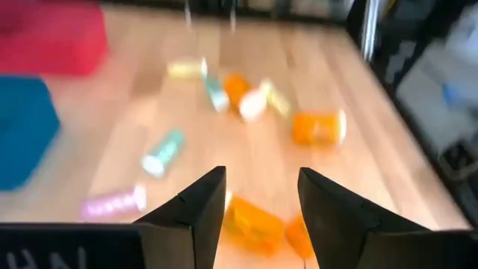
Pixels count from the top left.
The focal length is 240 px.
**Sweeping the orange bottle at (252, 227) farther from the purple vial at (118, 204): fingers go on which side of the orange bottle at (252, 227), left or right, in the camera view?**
left

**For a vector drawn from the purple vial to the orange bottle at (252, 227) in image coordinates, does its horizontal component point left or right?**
right

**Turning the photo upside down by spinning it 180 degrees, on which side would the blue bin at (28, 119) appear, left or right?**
right

